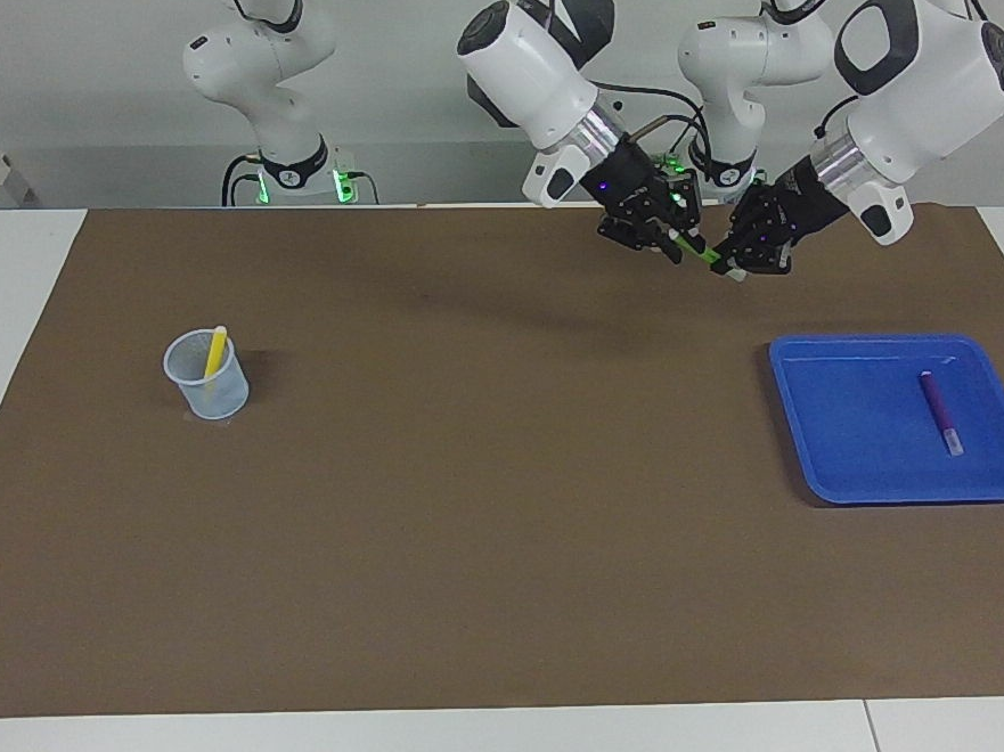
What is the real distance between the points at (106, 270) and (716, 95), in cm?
105.4
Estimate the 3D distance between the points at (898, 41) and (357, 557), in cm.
81.0
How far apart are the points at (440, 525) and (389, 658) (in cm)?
16.5
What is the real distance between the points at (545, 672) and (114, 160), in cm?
179.8
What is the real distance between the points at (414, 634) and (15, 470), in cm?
58.6
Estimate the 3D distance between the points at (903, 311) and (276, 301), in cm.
100.0
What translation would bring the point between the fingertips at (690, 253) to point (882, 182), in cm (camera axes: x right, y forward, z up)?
14.7, -16.0, 4.8
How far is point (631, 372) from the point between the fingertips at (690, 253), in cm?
25.8
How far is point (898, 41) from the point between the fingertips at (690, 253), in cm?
29.8
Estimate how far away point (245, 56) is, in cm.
107.7
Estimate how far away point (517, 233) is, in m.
1.21
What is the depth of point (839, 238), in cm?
120.9
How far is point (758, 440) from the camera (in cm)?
98.2
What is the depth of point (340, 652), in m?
0.81
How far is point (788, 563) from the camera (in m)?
0.88
